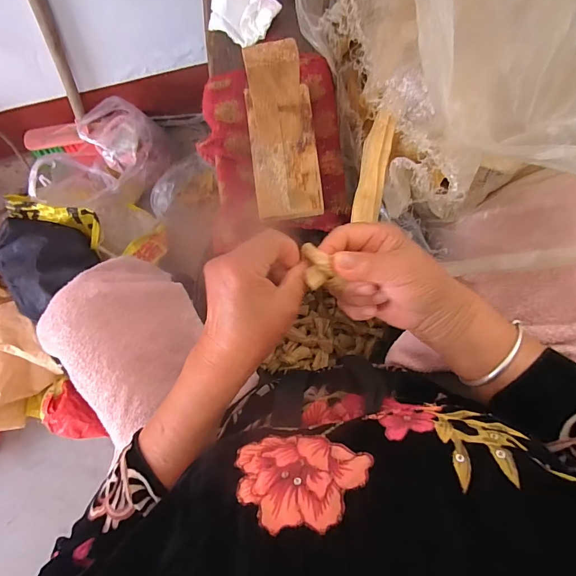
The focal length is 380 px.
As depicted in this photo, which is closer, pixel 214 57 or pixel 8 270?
pixel 214 57

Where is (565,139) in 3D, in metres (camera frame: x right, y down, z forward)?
(0.220, -0.118, 0.307)

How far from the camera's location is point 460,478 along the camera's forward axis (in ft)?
0.677

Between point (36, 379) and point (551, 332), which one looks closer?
point (551, 332)

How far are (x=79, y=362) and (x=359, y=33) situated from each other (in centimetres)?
43.8

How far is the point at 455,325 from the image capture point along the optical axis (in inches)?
12.11

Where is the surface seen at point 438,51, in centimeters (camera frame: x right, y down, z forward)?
(12.2, -19.1, 31.0)

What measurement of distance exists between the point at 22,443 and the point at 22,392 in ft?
0.722

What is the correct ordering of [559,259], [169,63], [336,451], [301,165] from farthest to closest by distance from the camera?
[169,63]
[301,165]
[559,259]
[336,451]

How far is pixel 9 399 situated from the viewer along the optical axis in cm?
72.9

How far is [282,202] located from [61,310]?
0.881 feet

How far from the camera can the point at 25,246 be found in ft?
2.343

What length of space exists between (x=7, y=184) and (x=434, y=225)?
3.279ft

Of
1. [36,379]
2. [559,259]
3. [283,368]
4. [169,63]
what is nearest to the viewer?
[559,259]

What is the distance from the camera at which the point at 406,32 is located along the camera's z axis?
36.3 cm

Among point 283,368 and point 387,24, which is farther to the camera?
point 283,368

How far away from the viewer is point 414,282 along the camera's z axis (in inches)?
11.05

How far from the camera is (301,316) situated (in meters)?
0.621

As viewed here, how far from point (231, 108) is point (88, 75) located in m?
0.420

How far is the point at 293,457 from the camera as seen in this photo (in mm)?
236

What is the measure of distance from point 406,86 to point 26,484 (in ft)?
3.660

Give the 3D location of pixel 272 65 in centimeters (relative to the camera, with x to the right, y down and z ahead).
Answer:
(-1.3, -17.8, 30.2)

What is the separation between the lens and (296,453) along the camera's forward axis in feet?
0.781
